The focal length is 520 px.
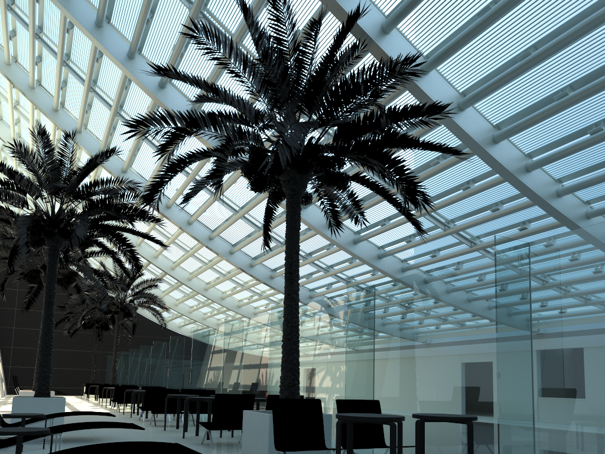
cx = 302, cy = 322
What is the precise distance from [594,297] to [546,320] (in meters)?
0.54

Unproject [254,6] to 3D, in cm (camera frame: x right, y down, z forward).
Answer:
(-89, -583, 951)

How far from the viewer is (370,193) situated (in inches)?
529

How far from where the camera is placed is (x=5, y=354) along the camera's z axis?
3244cm

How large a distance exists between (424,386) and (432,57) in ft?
18.7

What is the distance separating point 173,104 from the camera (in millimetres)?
13179

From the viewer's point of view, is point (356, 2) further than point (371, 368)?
Yes

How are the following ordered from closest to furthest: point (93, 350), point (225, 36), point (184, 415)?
1. point (225, 36)
2. point (184, 415)
3. point (93, 350)

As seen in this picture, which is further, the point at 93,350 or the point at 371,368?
the point at 93,350

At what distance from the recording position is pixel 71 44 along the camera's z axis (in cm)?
1449

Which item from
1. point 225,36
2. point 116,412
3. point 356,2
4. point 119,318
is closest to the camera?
point 225,36

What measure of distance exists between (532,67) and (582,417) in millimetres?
5889

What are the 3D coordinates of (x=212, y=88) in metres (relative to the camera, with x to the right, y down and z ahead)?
(-1.28, -3.34, 7.35)

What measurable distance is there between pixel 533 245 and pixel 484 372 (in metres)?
1.52

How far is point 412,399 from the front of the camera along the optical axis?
705 centimetres

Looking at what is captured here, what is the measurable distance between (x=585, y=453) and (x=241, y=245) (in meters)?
15.5

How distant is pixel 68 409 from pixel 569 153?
16965mm

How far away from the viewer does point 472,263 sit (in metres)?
6.27

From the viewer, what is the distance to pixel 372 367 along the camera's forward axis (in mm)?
7894

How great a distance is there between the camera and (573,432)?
16.2 ft

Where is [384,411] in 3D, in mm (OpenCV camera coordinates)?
(1212, 1297, 7576)

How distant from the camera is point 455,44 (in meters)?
8.25

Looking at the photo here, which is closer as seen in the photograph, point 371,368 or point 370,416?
point 370,416
